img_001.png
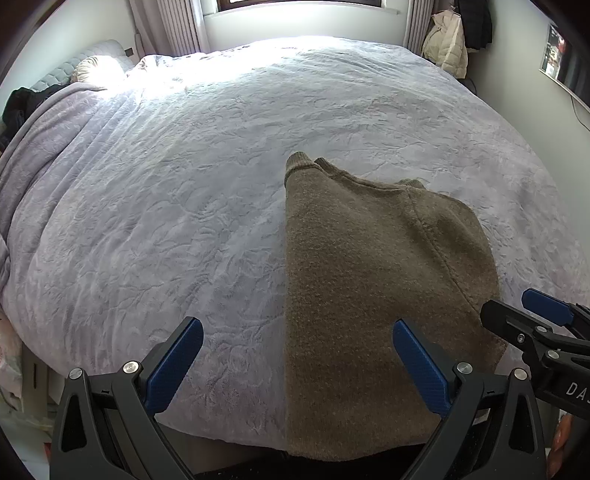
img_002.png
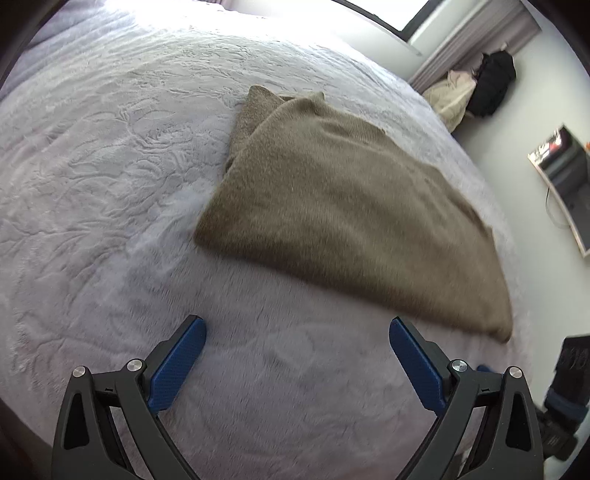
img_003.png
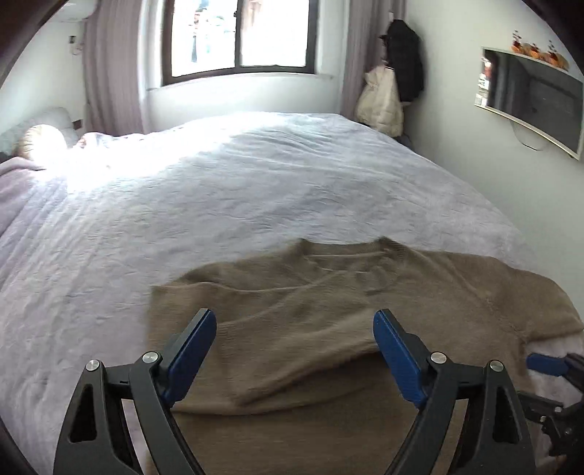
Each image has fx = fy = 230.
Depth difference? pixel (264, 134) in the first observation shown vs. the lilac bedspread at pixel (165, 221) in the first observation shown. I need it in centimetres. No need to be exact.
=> 10 centimeters
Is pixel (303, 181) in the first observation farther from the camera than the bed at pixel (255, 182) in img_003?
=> nope
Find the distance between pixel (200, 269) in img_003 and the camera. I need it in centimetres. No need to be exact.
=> 27 centimeters
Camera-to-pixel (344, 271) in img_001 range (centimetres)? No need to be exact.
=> 19 centimeters
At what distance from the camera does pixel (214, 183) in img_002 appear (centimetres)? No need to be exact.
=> 16 centimeters
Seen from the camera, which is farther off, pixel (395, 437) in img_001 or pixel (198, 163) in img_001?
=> pixel (198, 163) in img_001
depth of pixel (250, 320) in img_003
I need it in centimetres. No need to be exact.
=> 21 centimeters
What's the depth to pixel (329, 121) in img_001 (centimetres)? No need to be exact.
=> 43 centimeters
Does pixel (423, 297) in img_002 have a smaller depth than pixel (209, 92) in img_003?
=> yep
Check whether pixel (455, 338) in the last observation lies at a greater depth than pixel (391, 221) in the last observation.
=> nope
